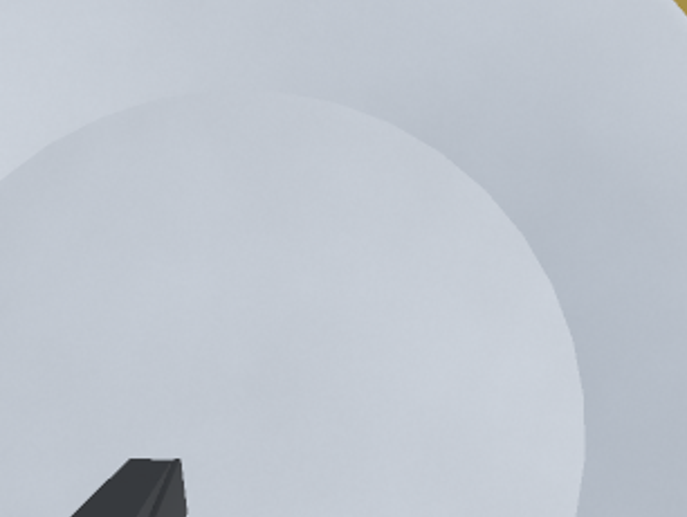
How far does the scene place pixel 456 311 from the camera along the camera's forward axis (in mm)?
200

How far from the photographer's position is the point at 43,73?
0.669 ft

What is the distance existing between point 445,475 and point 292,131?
0.075m

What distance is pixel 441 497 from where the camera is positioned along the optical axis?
7.67 inches

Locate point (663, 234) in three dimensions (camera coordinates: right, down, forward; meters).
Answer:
(0.063, -0.005, 0.194)

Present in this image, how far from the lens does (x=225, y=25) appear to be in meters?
0.205

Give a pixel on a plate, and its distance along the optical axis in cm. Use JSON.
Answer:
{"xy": [243, 270], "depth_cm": 20.2}

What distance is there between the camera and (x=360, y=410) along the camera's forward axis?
197 millimetres

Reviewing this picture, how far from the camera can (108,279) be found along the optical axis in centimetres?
20.2

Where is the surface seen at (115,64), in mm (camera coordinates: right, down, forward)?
(-44, -38, 205)

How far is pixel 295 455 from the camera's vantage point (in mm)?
196

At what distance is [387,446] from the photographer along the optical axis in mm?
196
